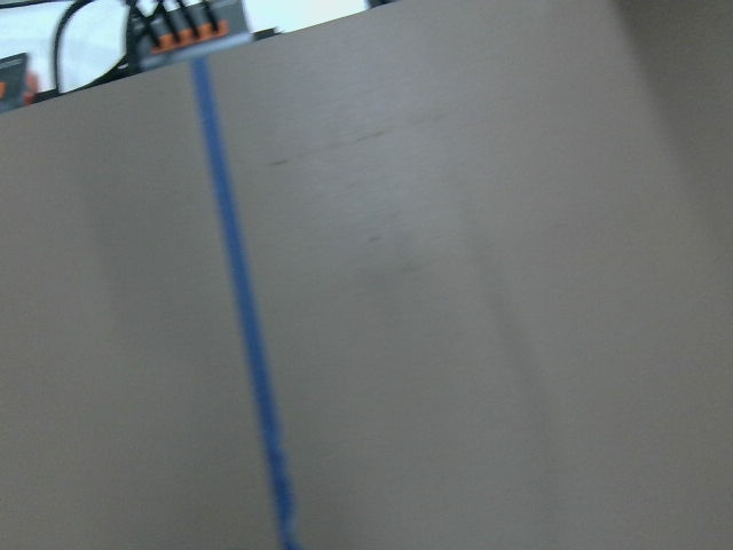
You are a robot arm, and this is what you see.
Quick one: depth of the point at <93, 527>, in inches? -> I'd say 11.2 inches.
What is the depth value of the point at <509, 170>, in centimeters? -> 31.7 centimeters or so.
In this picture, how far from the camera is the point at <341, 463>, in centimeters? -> The point at <341, 463> sits about 28.3 centimeters away.
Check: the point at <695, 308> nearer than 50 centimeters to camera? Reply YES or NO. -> YES.
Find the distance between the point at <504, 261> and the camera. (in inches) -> About 12.0 inches.
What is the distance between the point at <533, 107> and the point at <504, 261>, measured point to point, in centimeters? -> Straight line: 10.1 centimeters.
